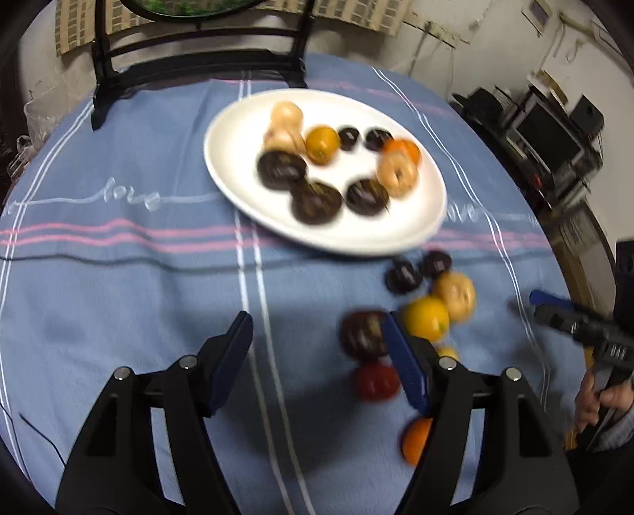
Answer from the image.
What's the camera's distance to the white plate at (238, 174)? Answer in a sentence.
The distance from the camera to the white plate at (238, 174) is 20.7 centimeters.
Is the yellow-orange fruit at (322, 144) or the red fruit at (377, 380) the nearer one? Answer in a sentence.
Between the yellow-orange fruit at (322, 144) and the red fruit at (377, 380), the one more in the foreground is the red fruit.
Compared with the yellow fruit at (426, 319), is the point at (472, 266) closer to the camera? Reply YES or NO.
NO
Find the difference in distance from the camera, the tan fruit at (456, 295) versus the orange fruit at (414, 440). Answer in a sentence.
Along the viewing axis, the tan fruit at (456, 295) lies beyond the orange fruit at (414, 440) by 5.6 centimeters.
What's the depth to the dark fruit at (363, 333)? Tell me briefly.
The dark fruit at (363, 333) sits 15.6 centimeters from the camera.
What's the z-distance of the point at (463, 319) from the camera? Tell me briefly.
The point at (463, 319) is at a depth of 17.6 centimeters.
